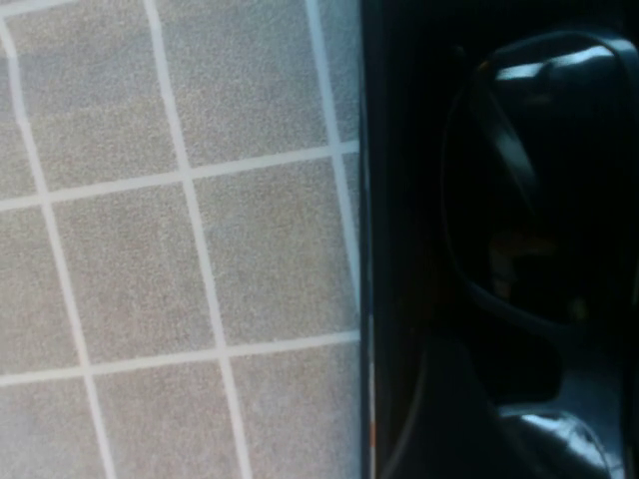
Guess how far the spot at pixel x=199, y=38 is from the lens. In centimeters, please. It's about 15 centimeters away.
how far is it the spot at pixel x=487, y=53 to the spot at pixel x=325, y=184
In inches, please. Approximately 2 inches.
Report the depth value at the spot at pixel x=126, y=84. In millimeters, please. 149 millimeters from the camera.
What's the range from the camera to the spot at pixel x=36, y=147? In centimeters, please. 15 centimeters from the camera.
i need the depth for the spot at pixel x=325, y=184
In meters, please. About 0.15 meters from the camera.
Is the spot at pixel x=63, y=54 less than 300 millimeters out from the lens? Yes.
